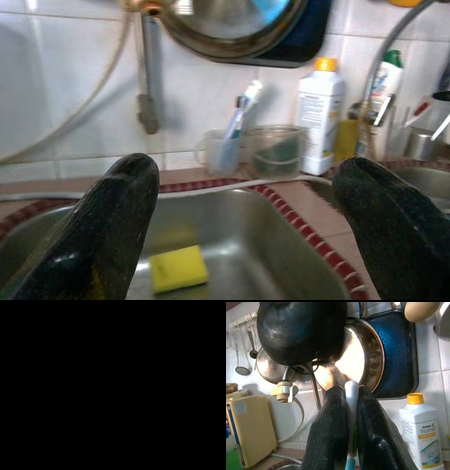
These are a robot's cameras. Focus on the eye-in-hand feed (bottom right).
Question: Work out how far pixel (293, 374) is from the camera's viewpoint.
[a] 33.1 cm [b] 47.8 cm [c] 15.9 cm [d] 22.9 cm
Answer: [b]

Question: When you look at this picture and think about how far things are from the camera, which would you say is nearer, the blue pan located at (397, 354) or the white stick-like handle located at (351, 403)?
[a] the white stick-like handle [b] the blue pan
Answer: [a]

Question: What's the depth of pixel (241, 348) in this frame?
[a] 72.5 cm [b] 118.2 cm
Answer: [a]

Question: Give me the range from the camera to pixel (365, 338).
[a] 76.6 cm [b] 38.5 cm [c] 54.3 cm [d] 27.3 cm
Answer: [b]

